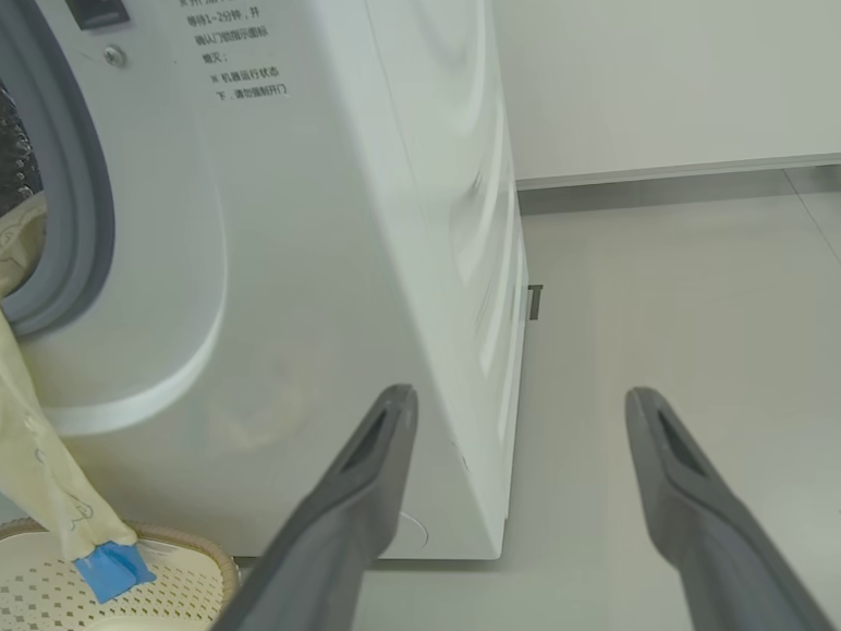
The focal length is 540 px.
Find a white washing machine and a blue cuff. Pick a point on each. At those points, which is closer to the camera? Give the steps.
White washing machine: pixel (241, 109), depth ≈ 18.8 cm
Blue cuff: pixel (114, 569), depth ≈ 34.8 cm
Comparison: 18.8 < 34.8
Closer to the camera: white washing machine
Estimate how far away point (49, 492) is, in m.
0.323
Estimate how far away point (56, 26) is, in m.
0.189
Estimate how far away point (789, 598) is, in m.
0.063
